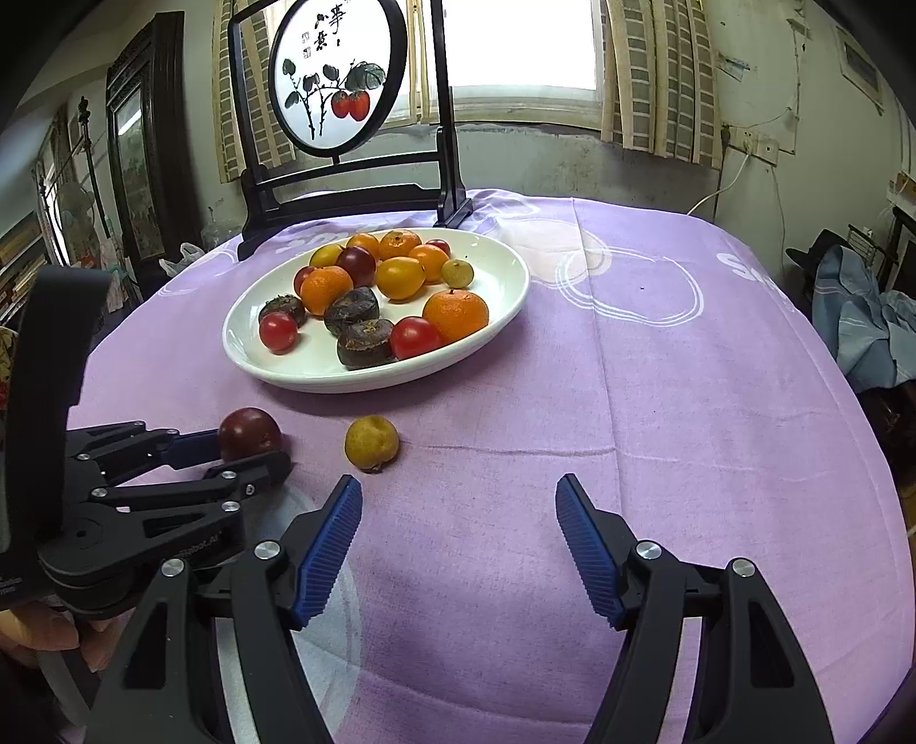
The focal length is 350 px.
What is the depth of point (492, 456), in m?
0.181
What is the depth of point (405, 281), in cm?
27.4
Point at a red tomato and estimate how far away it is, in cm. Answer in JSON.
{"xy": [415, 337], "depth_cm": 19.8}
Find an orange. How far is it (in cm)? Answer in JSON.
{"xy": [329, 283], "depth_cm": 26.1}
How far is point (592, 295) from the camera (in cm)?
28.0
